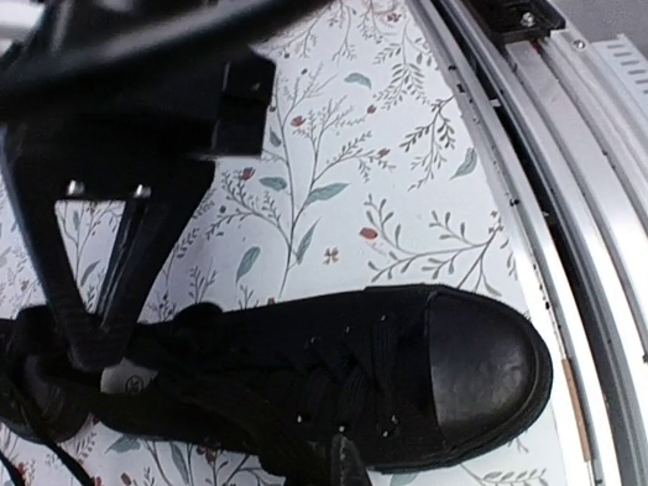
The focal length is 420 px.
[INFO] more remote of pixel (503, 92) and pixel (267, 381): Pixel (503, 92)
[INFO] pixel (90, 179) to pixel (267, 381) dist: 10.6 centimeters
[INFO] pixel (469, 270) z-depth: 21.7 centimeters
